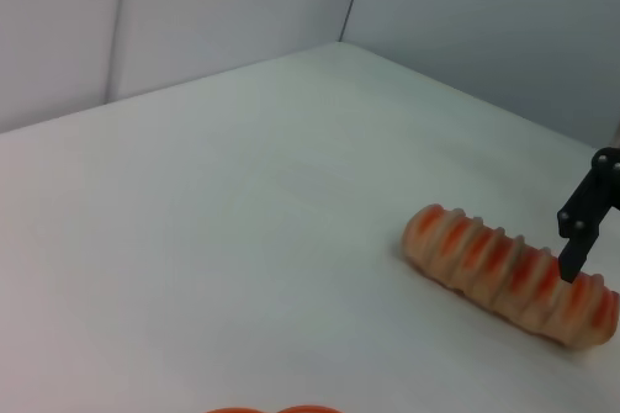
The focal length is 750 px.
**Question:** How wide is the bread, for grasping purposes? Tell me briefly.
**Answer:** Maybe 48 mm.

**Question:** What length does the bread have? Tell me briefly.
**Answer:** Probably 139 mm.

